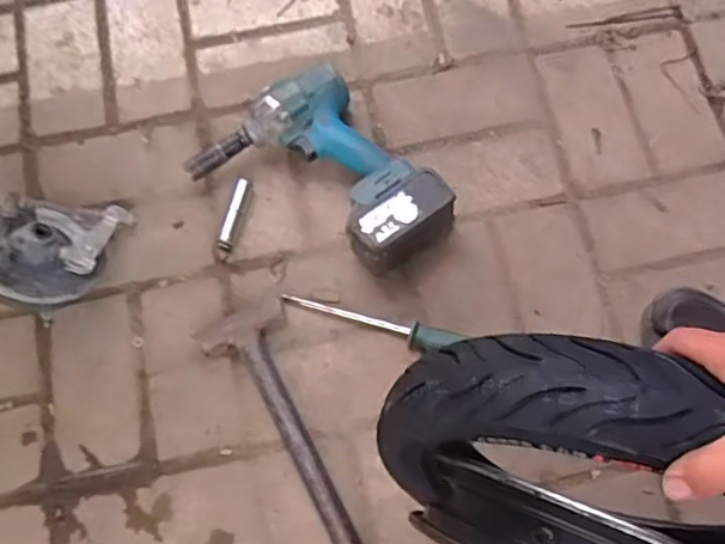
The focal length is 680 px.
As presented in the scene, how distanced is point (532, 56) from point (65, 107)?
0.55 meters

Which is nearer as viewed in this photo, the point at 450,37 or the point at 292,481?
the point at 292,481

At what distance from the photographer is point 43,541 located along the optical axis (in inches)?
26.06

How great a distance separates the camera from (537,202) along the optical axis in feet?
2.48

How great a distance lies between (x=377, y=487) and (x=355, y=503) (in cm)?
2.7

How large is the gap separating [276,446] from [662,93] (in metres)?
0.60

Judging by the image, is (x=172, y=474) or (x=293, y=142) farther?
(x=293, y=142)

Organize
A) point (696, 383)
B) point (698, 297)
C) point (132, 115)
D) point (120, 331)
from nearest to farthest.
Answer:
point (696, 383)
point (698, 297)
point (120, 331)
point (132, 115)

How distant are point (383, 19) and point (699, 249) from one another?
458 millimetres

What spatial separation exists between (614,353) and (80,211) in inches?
23.43

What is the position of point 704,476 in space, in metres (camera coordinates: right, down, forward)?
(0.171, 0.102, 0.319)

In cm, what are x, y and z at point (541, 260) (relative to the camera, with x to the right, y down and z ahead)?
(19.7, -1.2, 73.1)

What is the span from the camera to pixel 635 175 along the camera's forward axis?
2.492 feet

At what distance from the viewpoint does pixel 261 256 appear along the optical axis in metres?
0.76

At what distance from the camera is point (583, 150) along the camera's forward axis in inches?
30.58

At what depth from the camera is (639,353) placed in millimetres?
359

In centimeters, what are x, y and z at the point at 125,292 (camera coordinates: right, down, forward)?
(-25.6, 2.4, 75.5)

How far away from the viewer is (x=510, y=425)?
373mm

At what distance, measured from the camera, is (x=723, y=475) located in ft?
1.03

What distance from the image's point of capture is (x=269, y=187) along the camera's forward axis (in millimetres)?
780

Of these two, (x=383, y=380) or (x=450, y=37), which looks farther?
(x=450, y=37)

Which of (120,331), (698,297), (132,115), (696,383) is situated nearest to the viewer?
(696,383)

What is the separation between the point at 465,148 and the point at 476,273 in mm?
153
